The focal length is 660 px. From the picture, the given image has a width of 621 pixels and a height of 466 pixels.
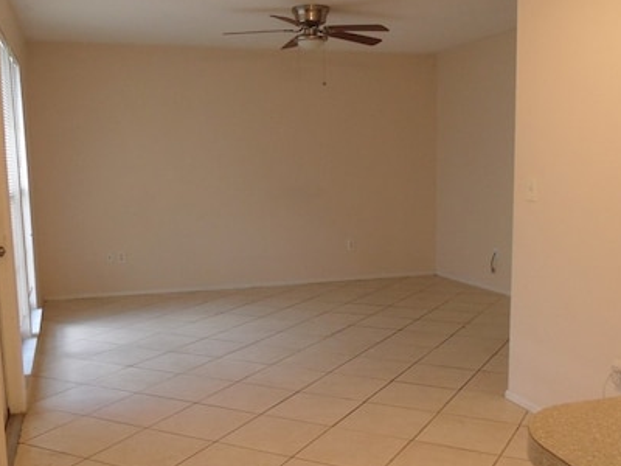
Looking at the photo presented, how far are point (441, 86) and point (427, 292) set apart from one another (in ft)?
7.60

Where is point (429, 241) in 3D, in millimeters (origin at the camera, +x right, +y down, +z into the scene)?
(1367, 102, 7611)

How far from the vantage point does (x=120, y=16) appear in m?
5.14

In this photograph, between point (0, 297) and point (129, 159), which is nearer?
point (0, 297)

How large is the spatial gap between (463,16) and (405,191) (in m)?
2.51

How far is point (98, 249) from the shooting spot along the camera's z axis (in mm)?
6550

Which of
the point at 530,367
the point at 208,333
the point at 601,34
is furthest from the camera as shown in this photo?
the point at 208,333

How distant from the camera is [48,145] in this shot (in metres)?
6.32

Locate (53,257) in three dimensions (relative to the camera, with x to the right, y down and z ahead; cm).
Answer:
(-248, 24, 645)

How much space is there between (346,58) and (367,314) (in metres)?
2.88

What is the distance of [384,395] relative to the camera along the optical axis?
371 centimetres

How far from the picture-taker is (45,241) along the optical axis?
641 centimetres

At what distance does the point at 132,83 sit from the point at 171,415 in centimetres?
398

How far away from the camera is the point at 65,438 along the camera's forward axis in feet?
10.5

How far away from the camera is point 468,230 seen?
6959mm

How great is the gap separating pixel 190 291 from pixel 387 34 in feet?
10.4

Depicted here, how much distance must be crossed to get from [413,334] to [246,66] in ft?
11.0

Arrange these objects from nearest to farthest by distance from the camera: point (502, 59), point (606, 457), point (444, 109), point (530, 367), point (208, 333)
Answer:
1. point (606, 457)
2. point (530, 367)
3. point (208, 333)
4. point (502, 59)
5. point (444, 109)

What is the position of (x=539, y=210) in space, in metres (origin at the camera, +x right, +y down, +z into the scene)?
(1.14, -0.11, 3.29)

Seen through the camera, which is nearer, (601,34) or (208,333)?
(601,34)

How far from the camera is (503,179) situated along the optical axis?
20.5 ft

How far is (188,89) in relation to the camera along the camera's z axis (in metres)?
6.64

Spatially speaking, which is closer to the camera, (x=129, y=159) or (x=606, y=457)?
(x=606, y=457)
